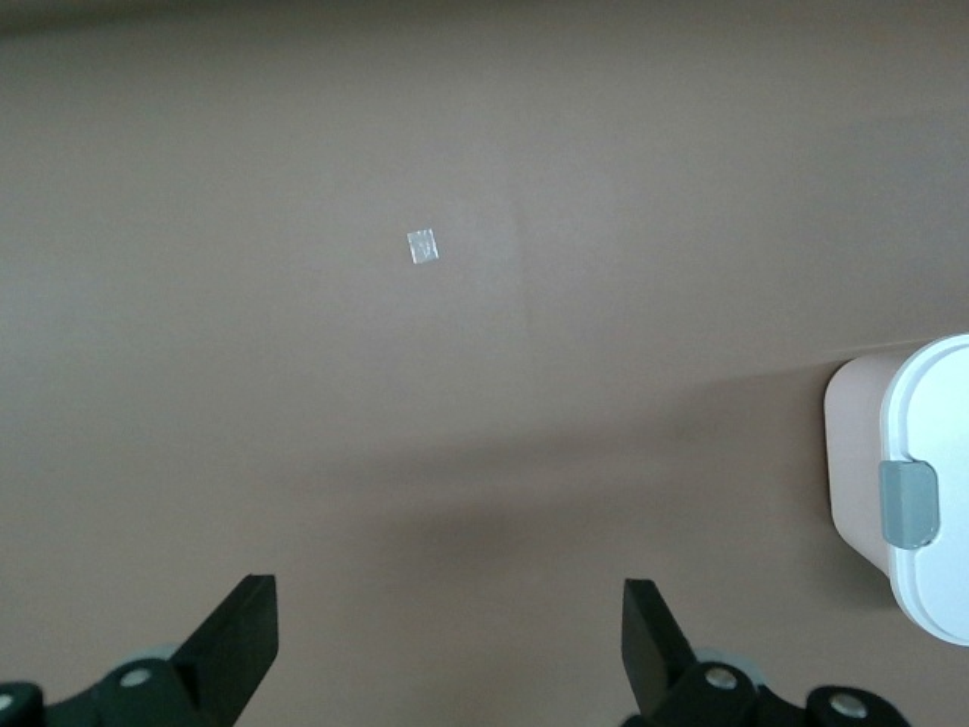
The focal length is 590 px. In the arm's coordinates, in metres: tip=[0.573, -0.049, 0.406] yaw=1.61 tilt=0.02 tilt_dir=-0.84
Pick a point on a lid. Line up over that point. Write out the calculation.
Lid: at (927, 397)
Going straight down, the gripper lands at: (487, 391)
Gap right in the image ≈ 0.321 m
Gap up in the image ≈ 0.009 m
Image right, in the arm's axes = (cos(yaw), sin(yaw)) = (cos(1.61), sin(1.61)) = (-0.039, 0.999)
Image up, in the arm's axes = (-sin(yaw), cos(yaw)) = (-0.999, -0.039)
Move = gap right × image right + gap up × image up = 0.321 × (-0.039, 0.999) + 0.009 × (-0.999, -0.039) = (-0.022, 0.320) m
Target = tip + move = (0.573, -0.049) + (-0.022, 0.320) = (0.551, 0.271) m
Length of the move = √((-0.022)² + 0.320²) = 0.321 m
Lined up already (within 0.02 m)? 0.321 ≥ 0.02, so no
